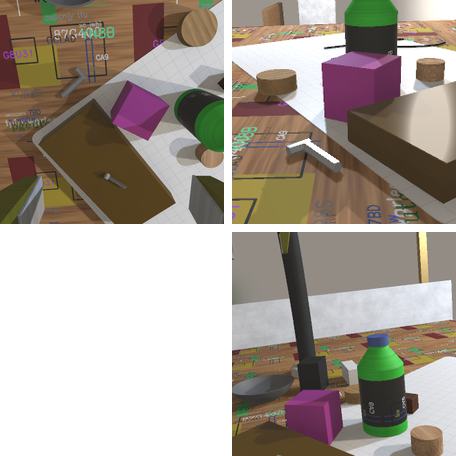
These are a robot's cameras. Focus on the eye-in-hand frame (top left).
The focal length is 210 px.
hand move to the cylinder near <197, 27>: right by 0.127 metres, up by 0.099 metres, forward by 0.242 metres
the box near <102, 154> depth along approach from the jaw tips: 0.237 metres
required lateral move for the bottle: right
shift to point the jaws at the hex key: left by 0.051 metres, up by 0.019 metres
